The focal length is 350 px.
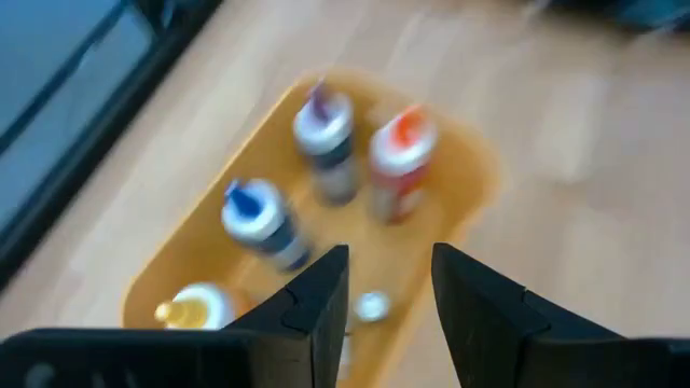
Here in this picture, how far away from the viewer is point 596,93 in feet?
1.003

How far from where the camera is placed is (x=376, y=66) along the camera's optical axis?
32.8 cm

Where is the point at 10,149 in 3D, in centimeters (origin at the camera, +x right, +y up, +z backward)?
(-118.7, 17.0, -121.4)

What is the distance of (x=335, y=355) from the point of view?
8.3cm

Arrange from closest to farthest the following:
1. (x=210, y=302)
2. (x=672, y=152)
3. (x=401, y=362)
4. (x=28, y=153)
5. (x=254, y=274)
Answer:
(x=210, y=302) < (x=401, y=362) < (x=254, y=274) < (x=672, y=152) < (x=28, y=153)

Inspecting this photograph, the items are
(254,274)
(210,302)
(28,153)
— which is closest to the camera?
(210,302)

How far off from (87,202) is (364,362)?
10.19 inches

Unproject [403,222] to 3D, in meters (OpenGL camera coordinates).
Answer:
(0.043, -0.019, -0.269)

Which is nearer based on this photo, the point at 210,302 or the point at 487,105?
the point at 210,302

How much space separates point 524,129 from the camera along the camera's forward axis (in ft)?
0.971

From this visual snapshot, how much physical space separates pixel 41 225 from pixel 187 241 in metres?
0.167

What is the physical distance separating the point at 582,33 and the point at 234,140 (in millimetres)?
343

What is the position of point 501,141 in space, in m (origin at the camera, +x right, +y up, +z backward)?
(0.129, 0.047, -0.292)

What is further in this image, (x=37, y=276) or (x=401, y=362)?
(x=37, y=276)

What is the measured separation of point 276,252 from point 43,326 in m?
0.195

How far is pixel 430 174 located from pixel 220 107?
19.9 centimetres

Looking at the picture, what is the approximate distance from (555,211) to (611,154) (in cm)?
7.4

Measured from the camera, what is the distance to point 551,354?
5.0 cm

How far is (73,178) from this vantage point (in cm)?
28.8

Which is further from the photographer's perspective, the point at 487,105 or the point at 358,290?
the point at 487,105

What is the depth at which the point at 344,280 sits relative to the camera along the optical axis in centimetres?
8.6

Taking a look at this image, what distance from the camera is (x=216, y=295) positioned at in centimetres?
16.2

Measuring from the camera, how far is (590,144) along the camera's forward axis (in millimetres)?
288
